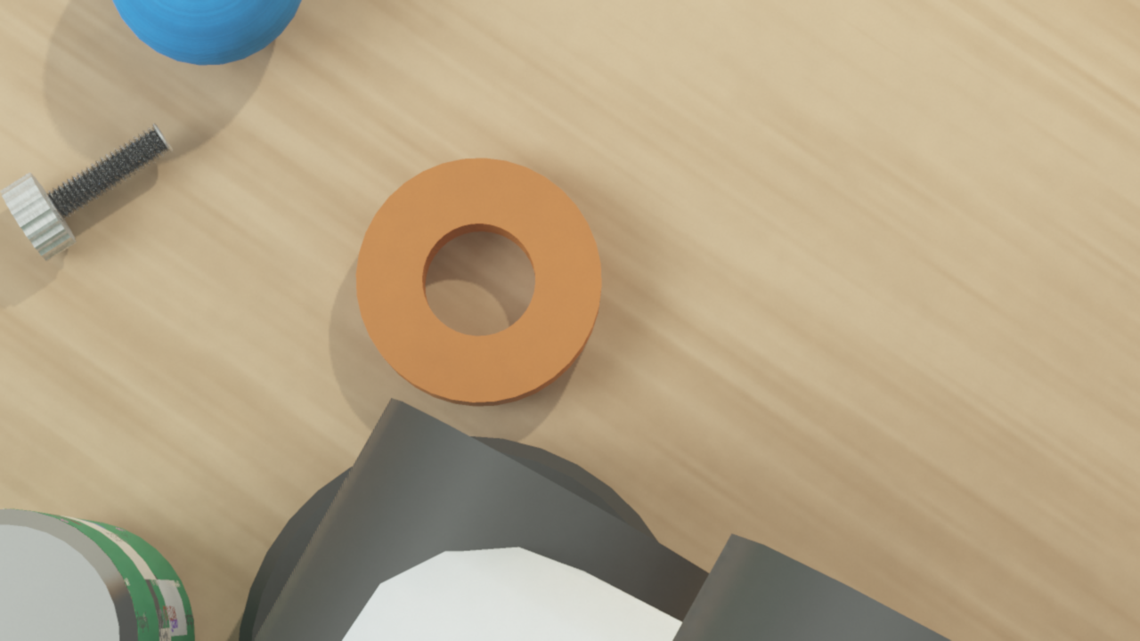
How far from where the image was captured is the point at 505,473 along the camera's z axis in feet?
2.38

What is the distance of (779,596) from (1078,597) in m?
0.42

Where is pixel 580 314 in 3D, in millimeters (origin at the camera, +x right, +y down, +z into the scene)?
(3, -2, 859)

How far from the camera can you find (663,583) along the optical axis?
73.7 cm

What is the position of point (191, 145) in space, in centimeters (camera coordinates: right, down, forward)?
(-11.0, -5.1, 88.2)

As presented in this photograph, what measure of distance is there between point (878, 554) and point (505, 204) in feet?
0.48

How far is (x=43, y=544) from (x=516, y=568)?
132 millimetres

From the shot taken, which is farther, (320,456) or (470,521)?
(320,456)

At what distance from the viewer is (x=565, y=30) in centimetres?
88.5

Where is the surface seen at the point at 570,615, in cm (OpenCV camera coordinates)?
(0.0, 6.0, 62.3)

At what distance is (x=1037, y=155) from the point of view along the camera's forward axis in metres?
0.88

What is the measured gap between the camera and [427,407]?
875 millimetres

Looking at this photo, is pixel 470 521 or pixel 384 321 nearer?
pixel 470 521

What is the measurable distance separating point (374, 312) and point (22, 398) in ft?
0.35

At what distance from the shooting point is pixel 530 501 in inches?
28.51

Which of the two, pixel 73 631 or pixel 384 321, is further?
pixel 384 321

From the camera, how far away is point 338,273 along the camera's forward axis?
34.60 inches

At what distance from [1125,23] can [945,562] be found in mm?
165

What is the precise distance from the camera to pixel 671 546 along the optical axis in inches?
34.32

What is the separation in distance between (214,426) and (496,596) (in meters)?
0.23

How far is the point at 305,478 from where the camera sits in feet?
2.87
